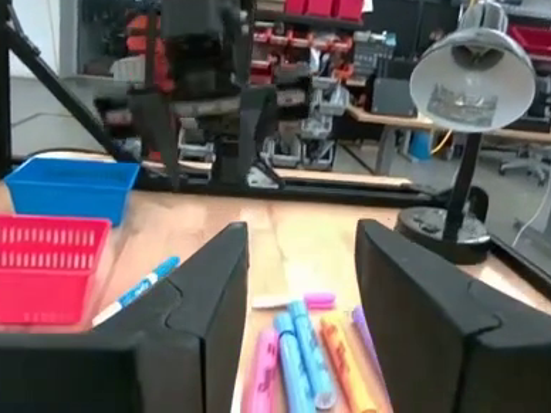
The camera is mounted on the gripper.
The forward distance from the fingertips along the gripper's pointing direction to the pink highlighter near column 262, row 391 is 0.16 metres.
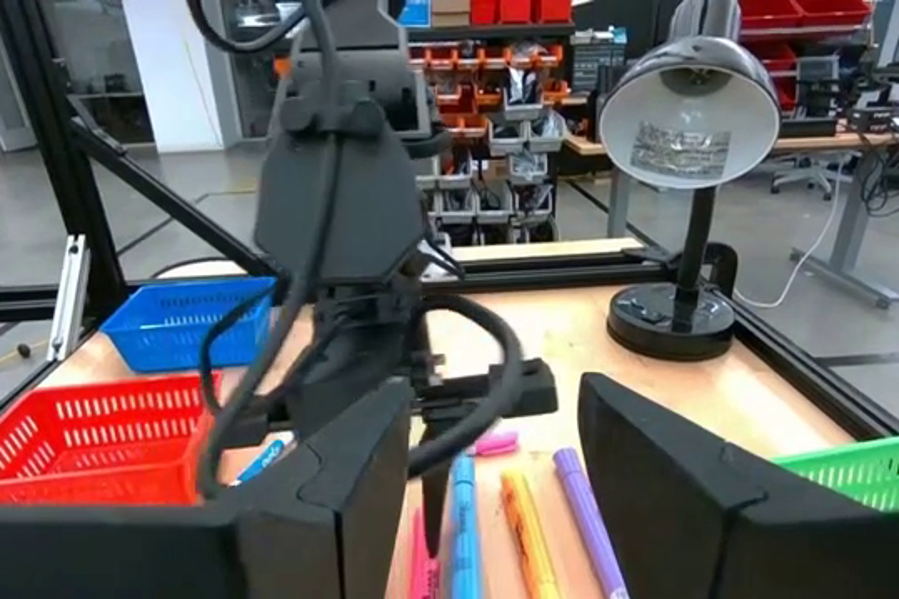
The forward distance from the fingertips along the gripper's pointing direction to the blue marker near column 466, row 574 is 0.14 metres.
